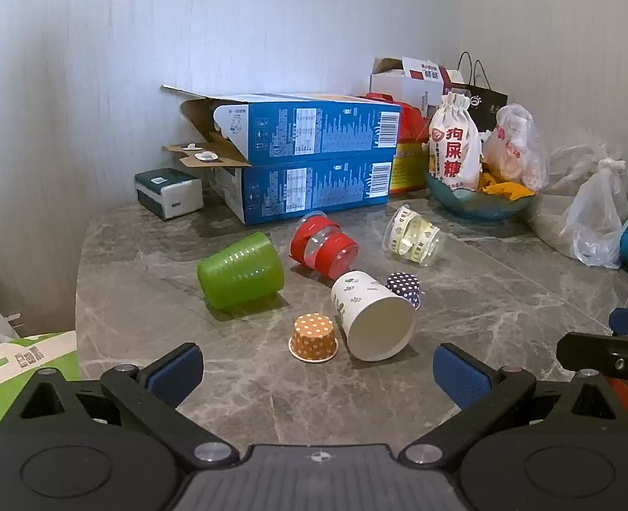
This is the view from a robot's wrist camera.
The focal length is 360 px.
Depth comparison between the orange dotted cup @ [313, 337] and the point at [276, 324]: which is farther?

I think the point at [276, 324].

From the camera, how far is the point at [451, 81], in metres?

Roughly 0.891 metres from the viewpoint.

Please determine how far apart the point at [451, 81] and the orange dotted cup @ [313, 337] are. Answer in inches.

Best guess: 35.5 inches.

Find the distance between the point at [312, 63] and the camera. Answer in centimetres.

About 79.2 centimetres.

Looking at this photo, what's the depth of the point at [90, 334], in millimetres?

It's 340 millimetres away.

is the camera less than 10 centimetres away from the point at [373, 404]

no

